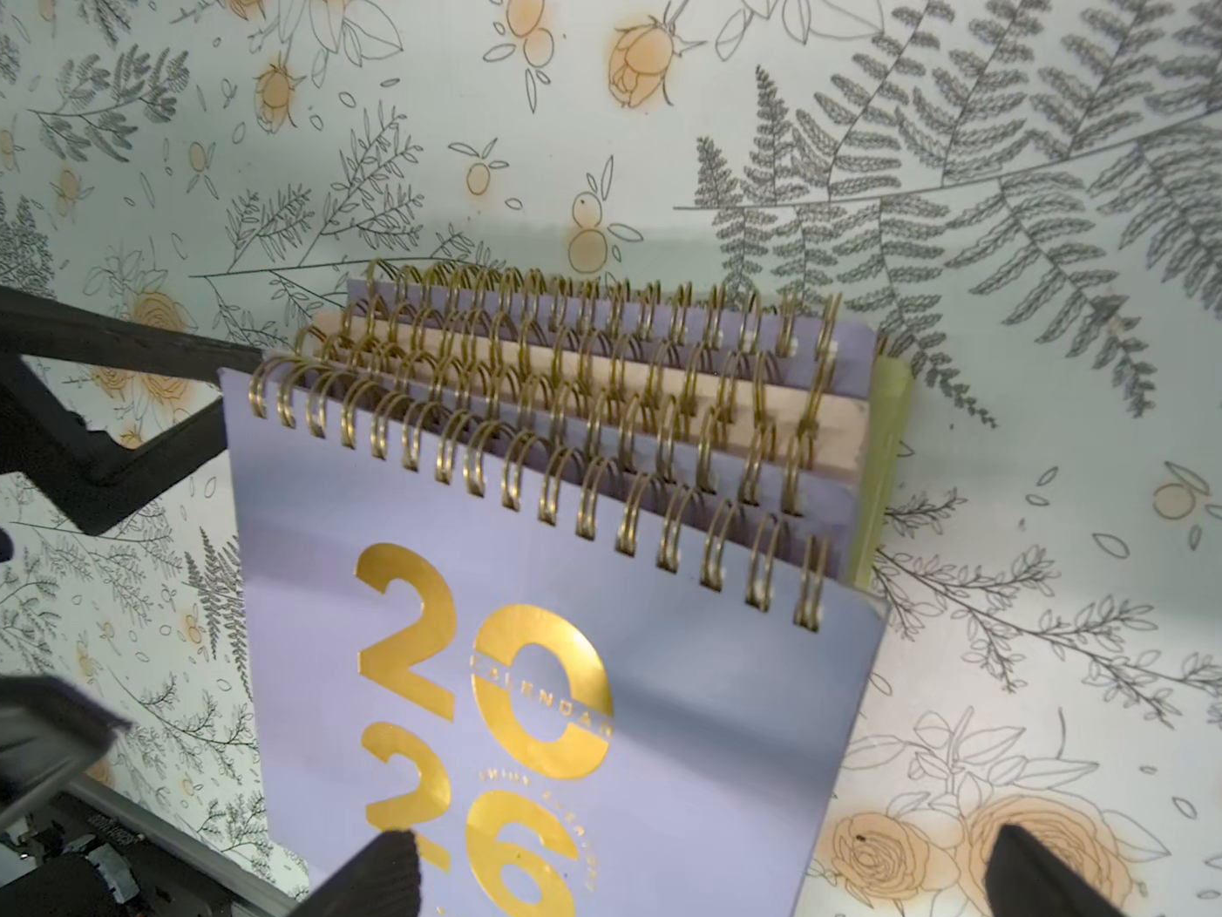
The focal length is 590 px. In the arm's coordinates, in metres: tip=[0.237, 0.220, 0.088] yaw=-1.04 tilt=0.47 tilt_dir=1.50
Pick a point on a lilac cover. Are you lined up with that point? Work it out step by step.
Lilac cover: at (699, 808)
Where the gripper would land: (728, 802)
Offset right in the picture ≈ -0.006 m
Offset up in the picture ≈ -0.004 m
Picture right, in the arm's axes = (cos(yaw), sin(yaw)) = (cos(-1.04), sin(-1.04)) = (0.506, -0.862)
Picture up, in the arm's axes = (-sin(yaw), cos(yaw)) = (0.862, 0.506)
Move = offset right · picture right + offset up · picture up = -0.006 · (0.506, -0.862) + (-0.004) · (0.862, 0.506) = (-0.006, 0.003) m
New position = tip + move = (0.237, 0.220) + (-0.006, 0.003) = (0.231, 0.223) m
Distance to move = √((-0.006)² + 0.003²) = 0.007 m
Lined up (within 0.02 m)? 0.007 < 0.02, so yes
